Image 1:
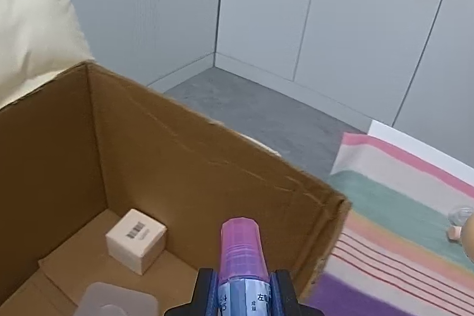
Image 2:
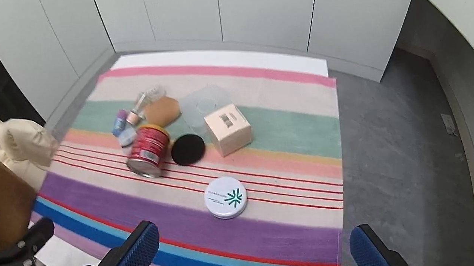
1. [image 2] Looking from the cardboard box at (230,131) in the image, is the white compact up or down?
down
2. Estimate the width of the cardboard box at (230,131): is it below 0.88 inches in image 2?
no
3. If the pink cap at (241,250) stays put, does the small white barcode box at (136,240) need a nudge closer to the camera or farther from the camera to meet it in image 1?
closer
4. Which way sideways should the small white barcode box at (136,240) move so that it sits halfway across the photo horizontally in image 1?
right
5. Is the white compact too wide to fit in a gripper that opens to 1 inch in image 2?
yes
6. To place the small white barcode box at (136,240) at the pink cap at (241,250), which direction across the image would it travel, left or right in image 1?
right
